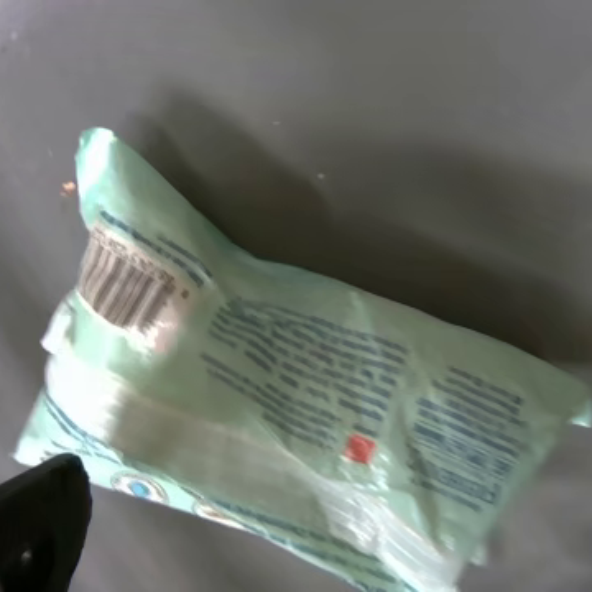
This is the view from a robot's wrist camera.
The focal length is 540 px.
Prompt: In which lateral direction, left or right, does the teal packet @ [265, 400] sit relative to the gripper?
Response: The teal packet @ [265, 400]? left.

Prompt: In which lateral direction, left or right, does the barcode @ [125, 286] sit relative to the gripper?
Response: The barcode @ [125, 286]? left.

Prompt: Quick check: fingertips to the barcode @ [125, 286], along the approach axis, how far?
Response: 3 centimeters or so.

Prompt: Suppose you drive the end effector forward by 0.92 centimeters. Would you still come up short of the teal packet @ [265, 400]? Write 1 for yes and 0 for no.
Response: 1

